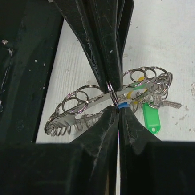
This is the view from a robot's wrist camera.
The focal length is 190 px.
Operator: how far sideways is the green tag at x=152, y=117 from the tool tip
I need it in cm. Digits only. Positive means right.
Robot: 4.7
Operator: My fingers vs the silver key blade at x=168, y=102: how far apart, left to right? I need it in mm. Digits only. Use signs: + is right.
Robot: 75
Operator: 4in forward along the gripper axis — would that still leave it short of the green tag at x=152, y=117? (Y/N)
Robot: N
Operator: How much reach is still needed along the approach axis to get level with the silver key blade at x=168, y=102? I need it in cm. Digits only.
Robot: 9.3
